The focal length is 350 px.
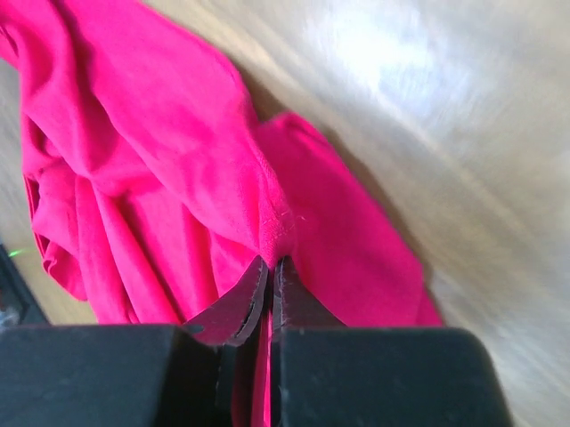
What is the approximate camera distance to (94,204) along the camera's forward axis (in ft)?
0.94

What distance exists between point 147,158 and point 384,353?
23.3 centimetres

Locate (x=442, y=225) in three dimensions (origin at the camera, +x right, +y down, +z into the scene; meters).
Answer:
(0.073, 0.004, 0.164)

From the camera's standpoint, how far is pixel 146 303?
27.3 cm

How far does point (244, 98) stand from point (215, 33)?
2.08 inches

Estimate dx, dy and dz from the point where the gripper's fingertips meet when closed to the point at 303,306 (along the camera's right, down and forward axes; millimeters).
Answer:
(9, 3, -61)

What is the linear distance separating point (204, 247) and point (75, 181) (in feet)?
0.46

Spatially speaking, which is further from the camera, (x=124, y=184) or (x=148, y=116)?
(x=124, y=184)

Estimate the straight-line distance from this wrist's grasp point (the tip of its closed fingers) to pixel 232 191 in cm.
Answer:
5.7

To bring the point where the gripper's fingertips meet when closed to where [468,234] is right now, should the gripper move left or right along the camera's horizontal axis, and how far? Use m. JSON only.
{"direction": "right", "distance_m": 0.087}

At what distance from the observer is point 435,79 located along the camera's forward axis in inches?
6.02

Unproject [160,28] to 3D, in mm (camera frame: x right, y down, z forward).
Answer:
(-83, -124, 230)

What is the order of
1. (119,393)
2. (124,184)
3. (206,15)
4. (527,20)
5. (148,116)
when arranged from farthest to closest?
(124,184), (148,116), (206,15), (527,20), (119,393)

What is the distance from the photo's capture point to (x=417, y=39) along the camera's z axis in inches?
6.05

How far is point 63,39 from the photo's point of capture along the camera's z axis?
0.864 ft

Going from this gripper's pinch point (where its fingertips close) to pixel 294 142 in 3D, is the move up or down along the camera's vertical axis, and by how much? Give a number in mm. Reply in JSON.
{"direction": "up", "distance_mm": 58}

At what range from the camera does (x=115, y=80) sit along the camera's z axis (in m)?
0.26

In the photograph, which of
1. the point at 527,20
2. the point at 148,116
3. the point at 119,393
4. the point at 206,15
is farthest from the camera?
the point at 148,116

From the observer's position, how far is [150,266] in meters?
0.28

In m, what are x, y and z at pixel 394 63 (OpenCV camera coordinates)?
(0.049, -0.070, 0.161)

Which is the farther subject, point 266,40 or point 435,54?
point 266,40

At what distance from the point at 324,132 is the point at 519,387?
0.15 metres

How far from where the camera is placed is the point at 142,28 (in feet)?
0.78

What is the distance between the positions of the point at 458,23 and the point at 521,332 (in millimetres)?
136

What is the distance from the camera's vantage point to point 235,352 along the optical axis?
0.05 meters

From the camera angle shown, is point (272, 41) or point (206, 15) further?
point (206, 15)

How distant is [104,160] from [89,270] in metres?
0.10
